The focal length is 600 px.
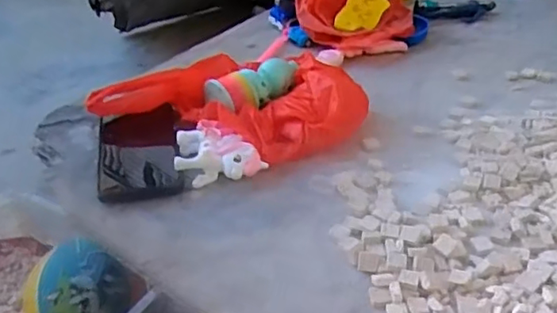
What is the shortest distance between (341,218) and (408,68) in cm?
31.0

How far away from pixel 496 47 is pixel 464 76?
0.376 feet

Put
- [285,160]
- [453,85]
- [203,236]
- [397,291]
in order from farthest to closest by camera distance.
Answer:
[453,85]
[285,160]
[203,236]
[397,291]

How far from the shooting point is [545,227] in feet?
1.637

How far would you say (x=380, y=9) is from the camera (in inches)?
31.86

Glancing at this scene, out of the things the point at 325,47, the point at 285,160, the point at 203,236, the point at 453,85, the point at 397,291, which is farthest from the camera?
the point at 325,47

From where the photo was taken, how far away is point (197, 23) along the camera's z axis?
191.1 cm

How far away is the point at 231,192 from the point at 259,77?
146 millimetres

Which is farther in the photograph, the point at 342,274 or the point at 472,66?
the point at 472,66

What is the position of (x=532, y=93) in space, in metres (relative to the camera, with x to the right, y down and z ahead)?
(0.295, -0.074, 0.693)

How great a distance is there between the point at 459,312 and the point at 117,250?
11.08 inches

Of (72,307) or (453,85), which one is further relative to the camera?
(72,307)

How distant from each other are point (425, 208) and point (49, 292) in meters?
0.553

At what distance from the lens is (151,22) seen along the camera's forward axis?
1.807 meters

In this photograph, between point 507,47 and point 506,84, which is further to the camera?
point 507,47

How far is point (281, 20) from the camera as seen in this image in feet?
2.708

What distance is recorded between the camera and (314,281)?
1.563 feet

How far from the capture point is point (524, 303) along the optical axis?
0.437 meters

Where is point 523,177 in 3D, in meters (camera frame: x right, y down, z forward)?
(0.227, 0.020, 0.554)

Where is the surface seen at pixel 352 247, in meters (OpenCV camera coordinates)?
(0.062, 0.076, 0.495)

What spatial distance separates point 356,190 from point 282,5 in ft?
1.209

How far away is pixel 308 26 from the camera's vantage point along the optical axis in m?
0.780

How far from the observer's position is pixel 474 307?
17.39 inches
